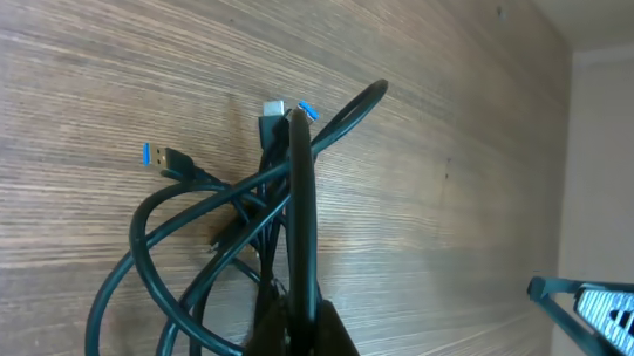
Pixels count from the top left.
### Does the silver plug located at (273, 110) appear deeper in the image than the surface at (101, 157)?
yes

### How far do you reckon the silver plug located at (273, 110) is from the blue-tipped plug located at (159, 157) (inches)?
3.4 in

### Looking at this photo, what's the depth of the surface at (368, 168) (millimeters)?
350 mm

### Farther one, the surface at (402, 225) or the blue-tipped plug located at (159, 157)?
the surface at (402, 225)

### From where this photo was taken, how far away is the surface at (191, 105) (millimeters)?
233 mm

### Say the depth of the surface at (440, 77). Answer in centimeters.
42.9 cm

